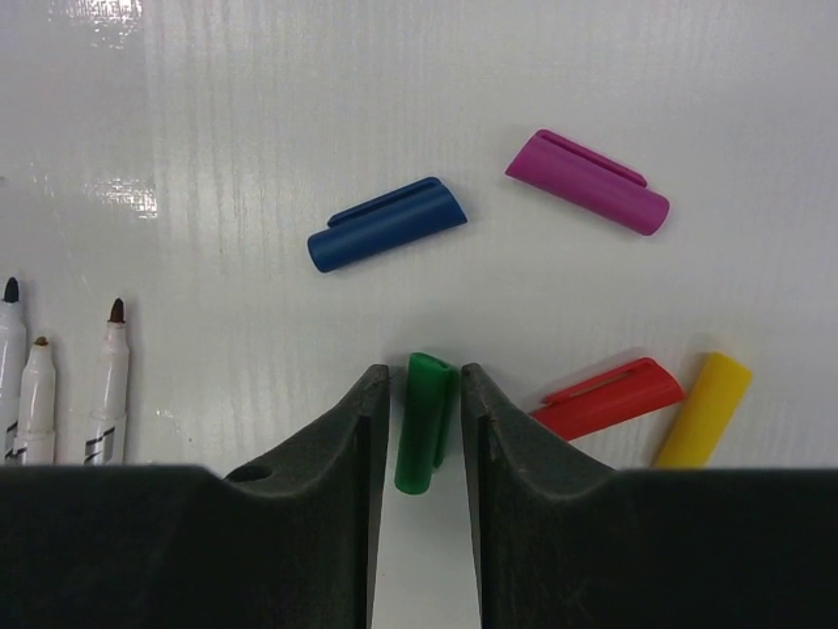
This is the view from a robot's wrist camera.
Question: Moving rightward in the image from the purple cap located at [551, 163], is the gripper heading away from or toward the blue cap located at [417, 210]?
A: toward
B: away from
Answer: B

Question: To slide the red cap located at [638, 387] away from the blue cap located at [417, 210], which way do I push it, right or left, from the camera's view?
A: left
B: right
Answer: B

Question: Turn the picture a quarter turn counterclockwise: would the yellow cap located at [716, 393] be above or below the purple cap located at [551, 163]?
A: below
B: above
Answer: B

